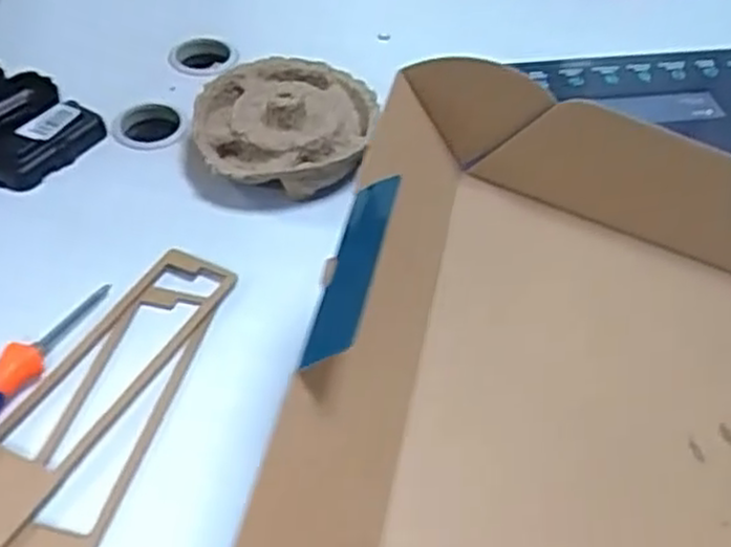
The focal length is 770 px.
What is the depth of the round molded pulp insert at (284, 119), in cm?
70.0
